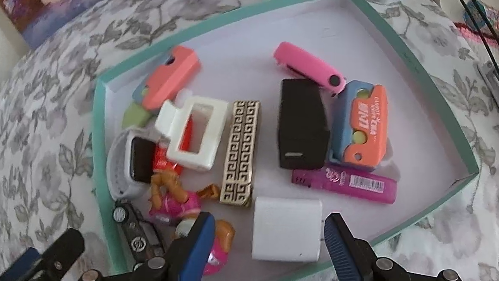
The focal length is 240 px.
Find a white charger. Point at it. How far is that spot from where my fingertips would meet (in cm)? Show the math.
Where the fingertips would meet: pixel (268, 219), depth ≈ 12.9 cm
White charger: pixel (287, 226), depth ≈ 13.8 cm
Ahead = object depth - fingertip depth = 13.8 - 12.9 = 0.9 cm
Right of the fingertips ≈ 1.1 cm
Down from the fingertips ≈ 0.7 cm
Distance = √(ahead² + right² + down²) = √(0.9² + 1.1² + 0.7²) = 1.6 cm
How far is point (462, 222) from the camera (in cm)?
14.8
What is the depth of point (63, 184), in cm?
19.4
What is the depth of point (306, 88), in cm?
15.1
